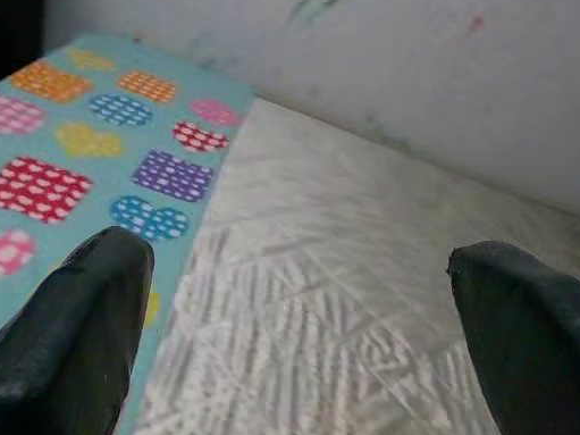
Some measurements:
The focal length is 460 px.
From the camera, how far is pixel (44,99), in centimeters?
It's roughly 87.2 cm from the lens.
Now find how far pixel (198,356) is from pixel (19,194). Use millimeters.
I get 362 mm.
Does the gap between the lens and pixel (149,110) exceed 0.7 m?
yes
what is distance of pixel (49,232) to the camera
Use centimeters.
The depth is 62.0 cm.
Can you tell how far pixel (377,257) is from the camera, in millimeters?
881 mm or so.
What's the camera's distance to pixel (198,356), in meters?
Maybe 0.548 m.
